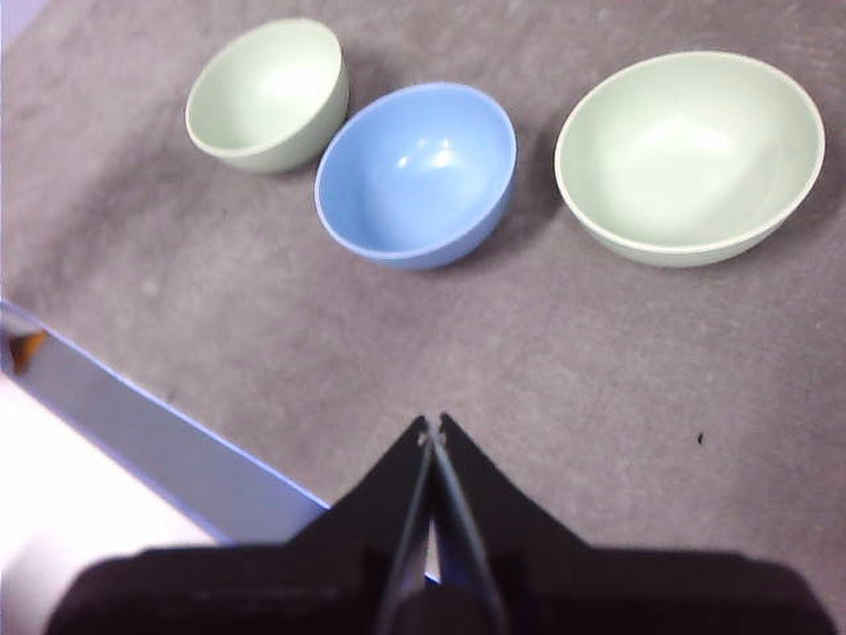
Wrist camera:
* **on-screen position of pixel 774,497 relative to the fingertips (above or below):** below
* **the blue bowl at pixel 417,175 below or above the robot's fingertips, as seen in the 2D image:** above
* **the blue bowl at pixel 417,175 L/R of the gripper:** left
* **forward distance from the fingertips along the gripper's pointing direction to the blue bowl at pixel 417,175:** 33.6 cm
